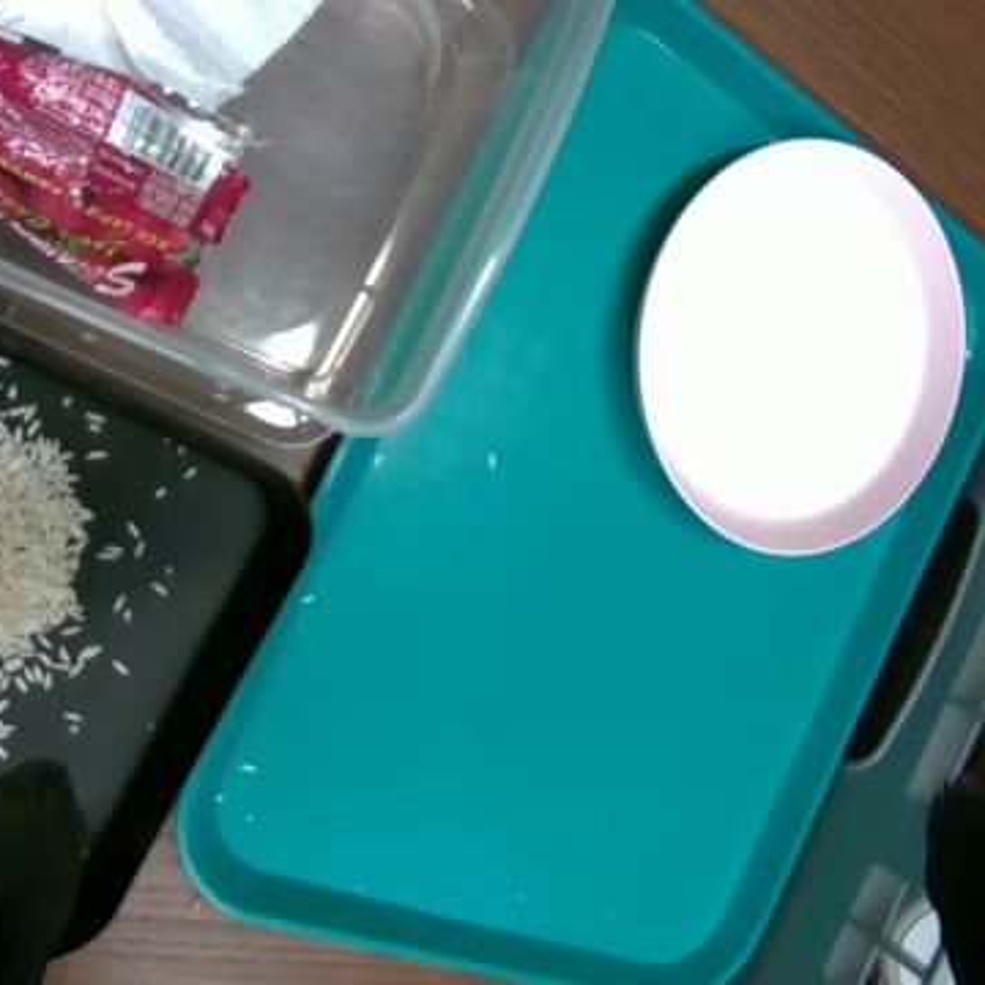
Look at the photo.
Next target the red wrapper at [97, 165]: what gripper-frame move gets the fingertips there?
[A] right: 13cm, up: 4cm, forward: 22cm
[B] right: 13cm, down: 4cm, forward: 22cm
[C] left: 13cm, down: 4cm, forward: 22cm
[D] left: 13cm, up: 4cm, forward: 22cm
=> D
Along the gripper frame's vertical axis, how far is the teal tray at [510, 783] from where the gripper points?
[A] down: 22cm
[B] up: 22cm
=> A
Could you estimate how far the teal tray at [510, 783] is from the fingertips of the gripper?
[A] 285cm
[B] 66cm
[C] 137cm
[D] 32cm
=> D
